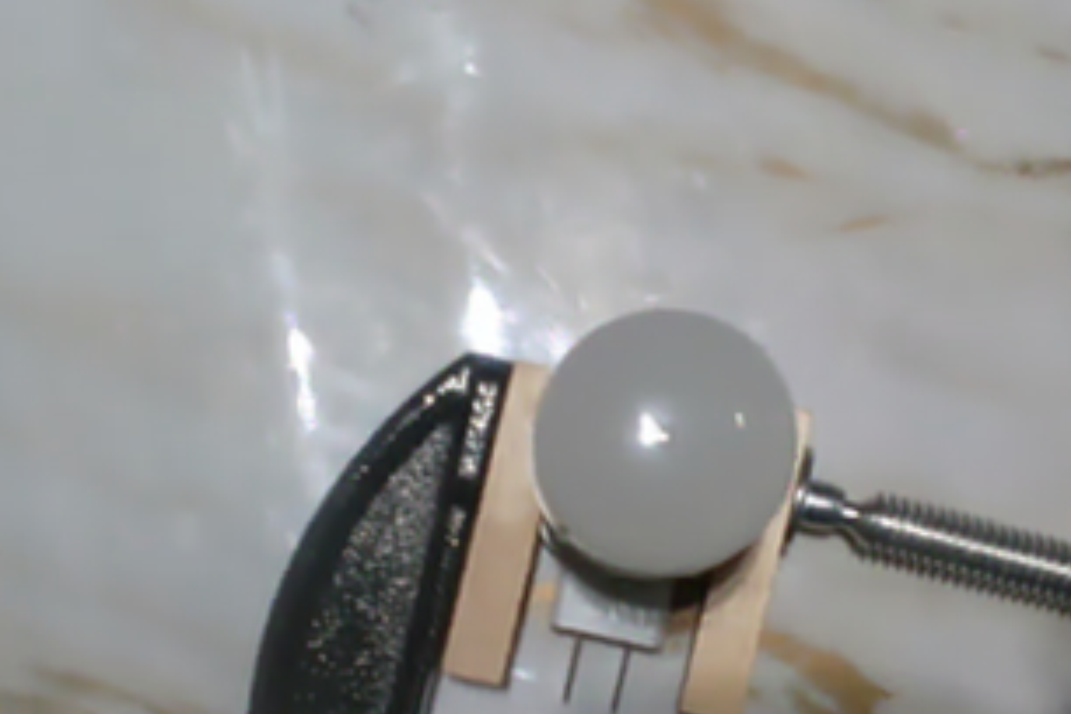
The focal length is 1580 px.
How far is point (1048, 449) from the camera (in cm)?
39.3
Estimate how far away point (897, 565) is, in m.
0.391
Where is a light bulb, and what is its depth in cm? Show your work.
Position in the image: (663, 442)
Opposite edges: (668, 309), (668, 579)
Size in pixels = 579 - 309 = 270 px
True size: about 4.8 cm
Distance from the camera = focal length * true size / size in pixels = 1580 * 4.8 / 270 = 28.1 cm
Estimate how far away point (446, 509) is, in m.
0.372
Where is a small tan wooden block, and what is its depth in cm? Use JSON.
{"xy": [733, 645], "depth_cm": 37.3}
